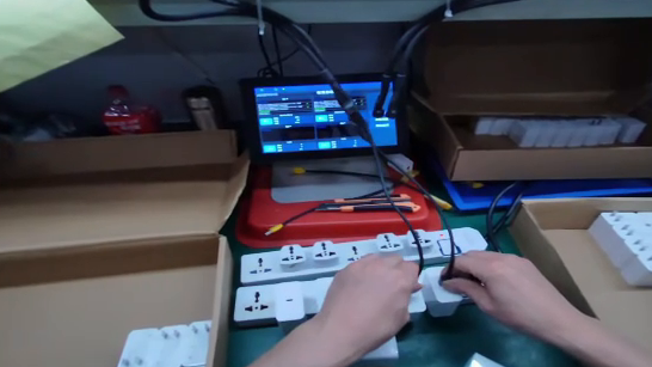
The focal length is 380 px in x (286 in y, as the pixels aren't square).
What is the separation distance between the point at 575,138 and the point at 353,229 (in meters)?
0.531

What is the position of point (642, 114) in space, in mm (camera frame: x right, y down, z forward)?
(648, -188, 730)

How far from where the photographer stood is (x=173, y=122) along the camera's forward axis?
2.585ft

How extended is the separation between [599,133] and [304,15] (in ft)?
2.273

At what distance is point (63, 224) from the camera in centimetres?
59.6

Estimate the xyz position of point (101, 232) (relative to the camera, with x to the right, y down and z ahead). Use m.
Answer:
(-0.316, 0.087, 0.567)

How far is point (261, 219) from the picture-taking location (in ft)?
2.123

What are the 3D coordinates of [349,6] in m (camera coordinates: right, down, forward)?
(0.024, -0.240, 0.362)

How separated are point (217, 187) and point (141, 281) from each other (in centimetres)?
21.8

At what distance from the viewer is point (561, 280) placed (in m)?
0.490

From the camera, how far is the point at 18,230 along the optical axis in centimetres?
57.4

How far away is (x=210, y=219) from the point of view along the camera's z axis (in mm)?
587

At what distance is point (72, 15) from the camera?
1.099 feet

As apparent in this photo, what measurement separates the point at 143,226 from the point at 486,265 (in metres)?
0.467

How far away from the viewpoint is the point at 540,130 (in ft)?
2.410

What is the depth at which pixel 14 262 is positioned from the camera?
51.0 centimetres
